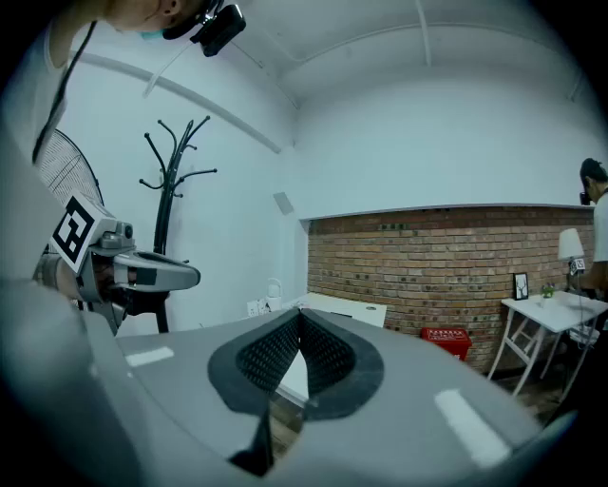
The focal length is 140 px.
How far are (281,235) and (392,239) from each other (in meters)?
0.929

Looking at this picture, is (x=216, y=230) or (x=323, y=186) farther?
(x=323, y=186)

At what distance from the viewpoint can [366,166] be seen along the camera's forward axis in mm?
979

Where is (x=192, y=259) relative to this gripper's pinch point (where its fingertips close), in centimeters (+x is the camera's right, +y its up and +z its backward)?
(-62.9, -5.6, -59.6)

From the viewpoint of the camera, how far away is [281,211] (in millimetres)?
1316

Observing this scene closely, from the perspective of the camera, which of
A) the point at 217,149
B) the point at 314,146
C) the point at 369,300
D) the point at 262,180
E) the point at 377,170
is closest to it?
the point at 217,149

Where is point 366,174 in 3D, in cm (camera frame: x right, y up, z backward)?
(47.4, 49.5, -97.9)

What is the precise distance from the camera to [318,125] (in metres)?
1.252

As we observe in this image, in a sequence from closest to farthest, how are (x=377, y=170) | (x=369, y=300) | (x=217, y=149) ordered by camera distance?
(x=217, y=149)
(x=377, y=170)
(x=369, y=300)

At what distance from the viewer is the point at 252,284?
3.379ft

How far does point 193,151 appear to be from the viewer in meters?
0.677

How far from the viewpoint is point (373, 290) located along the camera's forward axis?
1.013m

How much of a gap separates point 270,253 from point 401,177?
115.7 cm

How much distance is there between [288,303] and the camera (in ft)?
2.663

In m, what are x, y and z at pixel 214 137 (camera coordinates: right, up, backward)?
(-0.615, 0.710, -0.775)

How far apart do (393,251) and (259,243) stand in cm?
102.6

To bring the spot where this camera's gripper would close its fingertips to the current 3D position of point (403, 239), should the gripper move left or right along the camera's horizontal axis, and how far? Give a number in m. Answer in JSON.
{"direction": "right", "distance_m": 0.739}

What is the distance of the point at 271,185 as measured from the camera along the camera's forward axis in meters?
1.215

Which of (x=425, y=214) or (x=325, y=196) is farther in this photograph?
(x=325, y=196)

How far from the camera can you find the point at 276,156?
1.264 m

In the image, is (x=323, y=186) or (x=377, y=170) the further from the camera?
(x=323, y=186)

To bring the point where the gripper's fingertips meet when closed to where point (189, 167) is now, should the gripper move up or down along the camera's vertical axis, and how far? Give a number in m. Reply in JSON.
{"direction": "up", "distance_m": 0.486}

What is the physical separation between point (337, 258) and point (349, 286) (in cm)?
25.9

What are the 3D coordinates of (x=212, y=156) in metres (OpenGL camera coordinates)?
(-0.603, 0.556, -0.782)

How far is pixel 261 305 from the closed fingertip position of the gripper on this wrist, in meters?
0.547

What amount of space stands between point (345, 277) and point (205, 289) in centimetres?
102.8

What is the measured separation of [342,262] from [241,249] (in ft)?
2.648
